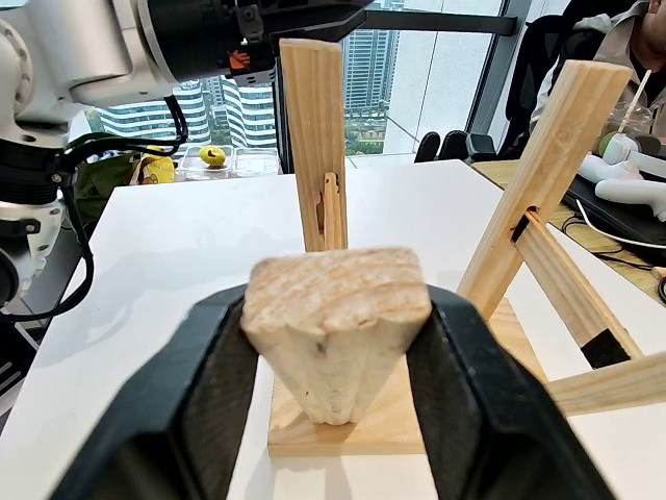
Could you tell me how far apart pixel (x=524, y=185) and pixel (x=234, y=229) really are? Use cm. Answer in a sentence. Pixel (x=524, y=185) and pixel (x=234, y=229) sit about 37.2 centimetres from each other.
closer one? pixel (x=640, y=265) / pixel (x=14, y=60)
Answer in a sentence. Of the two, pixel (x=640, y=265) and pixel (x=14, y=60), the one nearest the camera is pixel (x=14, y=60).
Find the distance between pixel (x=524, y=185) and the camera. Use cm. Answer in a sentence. The distance from the camera to pixel (x=524, y=185) is 18.5 centimetres.
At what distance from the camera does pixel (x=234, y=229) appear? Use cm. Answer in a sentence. In camera coordinates, pixel (x=234, y=229) has a depth of 45.6 centimetres.
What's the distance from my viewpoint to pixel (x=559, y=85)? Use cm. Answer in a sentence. From the viewpoint of this photo, pixel (x=559, y=85) is 15.4 centimetres away.
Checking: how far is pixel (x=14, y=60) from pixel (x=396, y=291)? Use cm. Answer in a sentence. The estimated distance from pixel (x=396, y=291) to pixel (x=14, y=60) is 24.5 centimetres.
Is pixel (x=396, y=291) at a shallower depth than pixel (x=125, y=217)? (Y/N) Y
